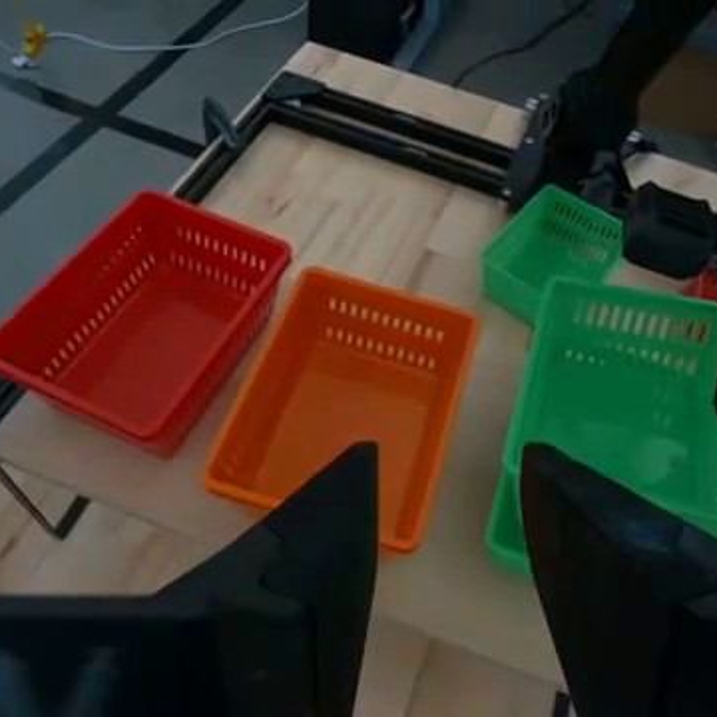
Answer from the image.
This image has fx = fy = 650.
- Teleop here, how wide is the red basket at x=128, y=337 so I can set the jaws (m)? Tell me briefly.
- For the red basket at x=128, y=337, the width is 0.116 m.
- Which sits in front relative to the camera, the green basket at x=558, y=239 or the red basket at x=128, y=337? Use a full sentence.
- Looking at the green basket at x=558, y=239 and the red basket at x=128, y=337, the camera sits closer to the red basket.
- Guess how far the orange basket at x=359, y=377 is from the lens. Answer in m. Use a full sentence.
- The orange basket at x=359, y=377 appears at a camera distance of 0.416 m.
